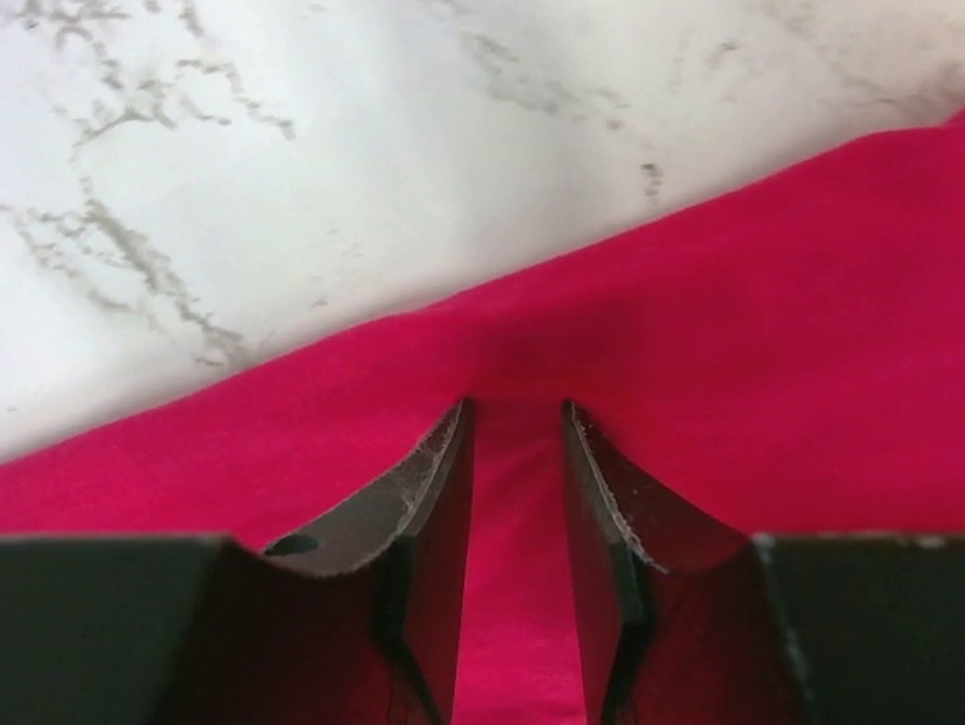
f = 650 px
Question: Are you pointing at the red cloth at (791, 313) closely enough that the miss is under 3 centimetres?
Answer: no

Question: How far must the end effector move forward until its tips are level with the red cloth at (791, 313)? Give it in cm. Reply in plain English.
Answer: Approx. 1.1 centimetres.

